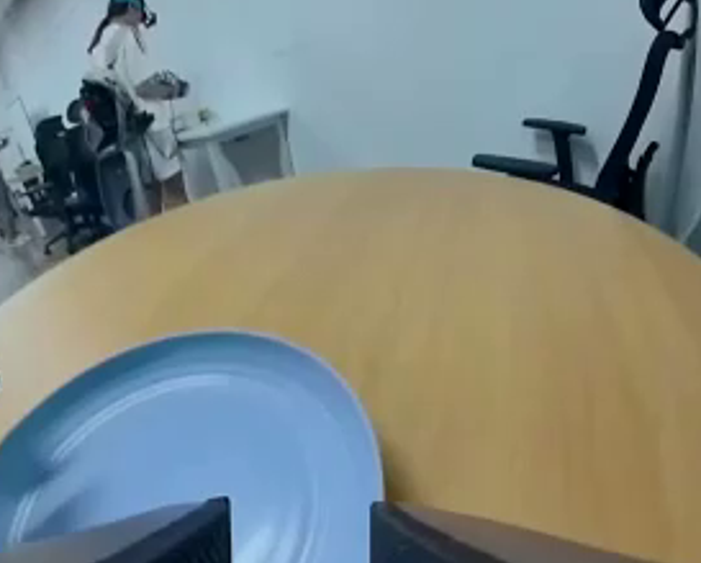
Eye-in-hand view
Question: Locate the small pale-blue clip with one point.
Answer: The camera can't see the small pale-blue clip from here.

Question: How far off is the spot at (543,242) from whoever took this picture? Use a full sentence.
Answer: The camera sees the spot at (543,242) at a depth of 445 millimetres.

